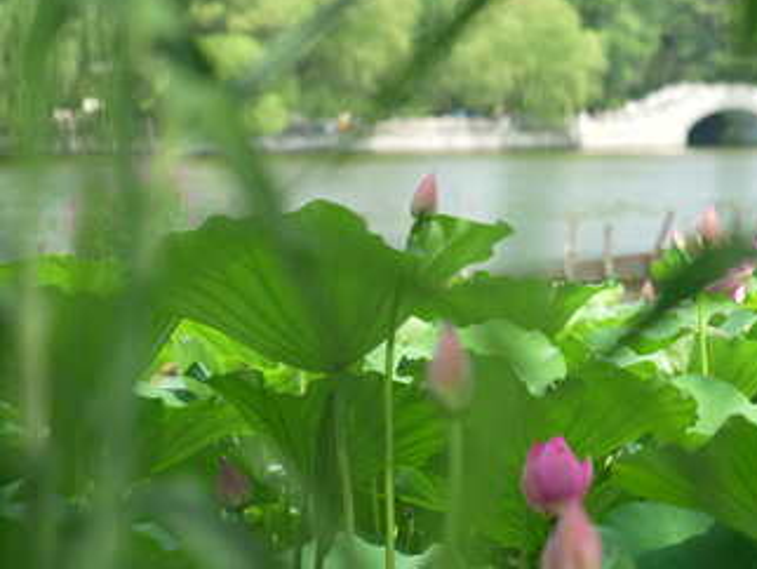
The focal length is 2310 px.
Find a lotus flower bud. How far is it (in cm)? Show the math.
Position in the image: (450, 372)
Opposite edges: (447, 330), (454, 410)
Size in the image = √((454 − 447)² + (410 − 330)²) = 80 px
True size ≈ 9.6 cm
Distance = focal length × true size / size in the image = 2310 × 9.6 / 80 = 277.2 cm
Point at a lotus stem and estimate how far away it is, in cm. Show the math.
Position in the image: (344, 466)
Opposite edges: (339, 393), (351, 534)
Size in the image = √((351 − 339)² + (534 − 393)²) = 142 px
True size ≈ 20.9 cm
Distance = focal length × true size / size in the image = 2310 × 20.9 / 142 = 340.0 cm
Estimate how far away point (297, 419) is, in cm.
383.7
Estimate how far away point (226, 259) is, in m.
3.595
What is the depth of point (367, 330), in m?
3.625
